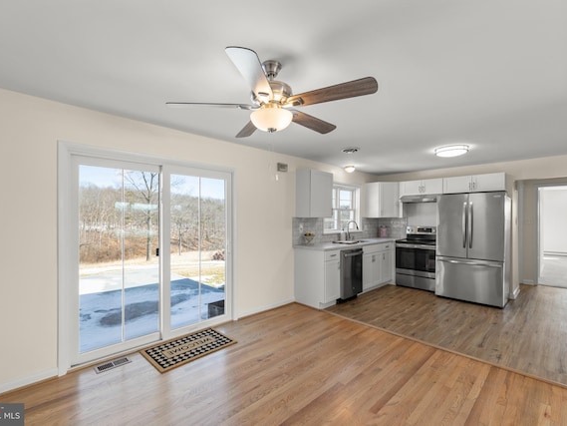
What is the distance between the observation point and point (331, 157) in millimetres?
4630

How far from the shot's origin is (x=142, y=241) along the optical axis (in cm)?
297

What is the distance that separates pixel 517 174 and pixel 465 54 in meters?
4.38

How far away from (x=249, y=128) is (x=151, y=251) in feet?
6.07

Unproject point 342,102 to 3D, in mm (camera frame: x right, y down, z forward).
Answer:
(515, -980, 2421)

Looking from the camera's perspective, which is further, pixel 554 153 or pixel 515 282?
pixel 515 282

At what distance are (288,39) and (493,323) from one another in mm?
4344

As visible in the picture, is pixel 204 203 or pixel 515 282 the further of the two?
pixel 515 282

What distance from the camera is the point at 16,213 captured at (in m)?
2.17

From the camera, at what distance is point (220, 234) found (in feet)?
12.0

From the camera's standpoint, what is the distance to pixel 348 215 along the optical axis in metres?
6.00

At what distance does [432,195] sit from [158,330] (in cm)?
516

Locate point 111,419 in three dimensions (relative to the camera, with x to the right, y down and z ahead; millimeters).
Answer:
(-1220, 1455, 1870)

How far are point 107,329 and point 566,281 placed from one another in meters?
8.54

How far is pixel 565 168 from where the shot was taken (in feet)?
14.8

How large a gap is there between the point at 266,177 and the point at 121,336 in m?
2.72

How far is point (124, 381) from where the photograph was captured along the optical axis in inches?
90.9

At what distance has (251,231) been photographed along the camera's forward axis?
3.94 metres

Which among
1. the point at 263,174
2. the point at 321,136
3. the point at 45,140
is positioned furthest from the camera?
the point at 263,174

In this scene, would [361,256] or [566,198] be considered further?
[566,198]

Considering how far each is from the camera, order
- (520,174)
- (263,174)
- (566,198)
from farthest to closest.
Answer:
(566,198), (520,174), (263,174)

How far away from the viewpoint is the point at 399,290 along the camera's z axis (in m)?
5.42

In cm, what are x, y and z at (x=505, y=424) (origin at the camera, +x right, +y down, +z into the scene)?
(154, 147, 194)
